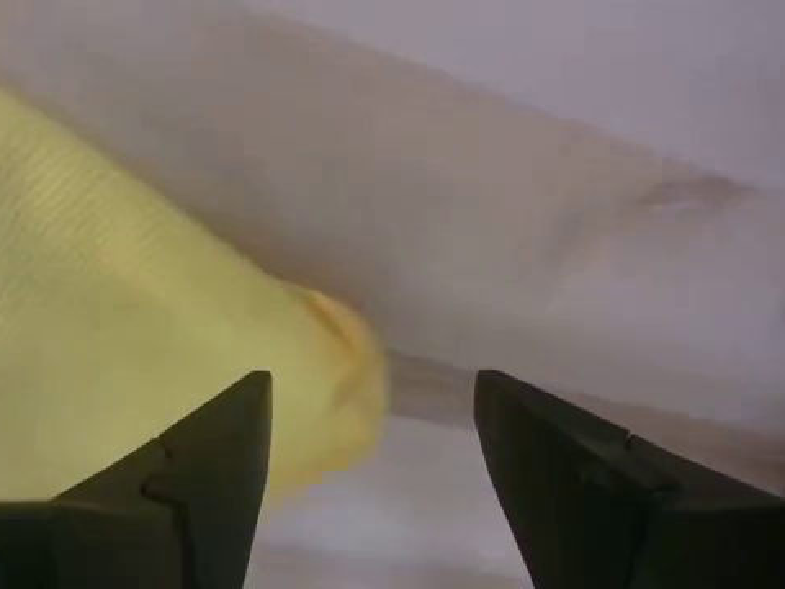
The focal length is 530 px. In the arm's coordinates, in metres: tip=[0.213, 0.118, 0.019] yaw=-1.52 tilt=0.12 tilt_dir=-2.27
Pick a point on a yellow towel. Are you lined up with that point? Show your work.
Yellow towel: at (33, 316)
Where the gripper would land: (352, 316)
Gap right in the image ≈ -0.079 m
Gap up in the image ≈ 0.004 m
Image right, in the arm's axes = (cos(yaw), sin(yaw)) = (cos(-1.52), sin(-1.52)) = (0.051, -0.999)
Image up, in the arm's axes = (-sin(yaw), cos(yaw)) = (0.999, 0.051)
Move = gap right × image right + gap up × image up = -0.079 × (0.051, -0.999) + 0.004 × (0.999, 0.051) = (0.000, 0.079) m
New position = tip + move = (0.213, 0.118) + (0.000, 0.079) = (0.213, 0.197) m
Length of the move = √(0.000² + 0.079²) = 0.079 m
Lined up (within 0.02 m)? 0.079 ≥ 0.02, so no
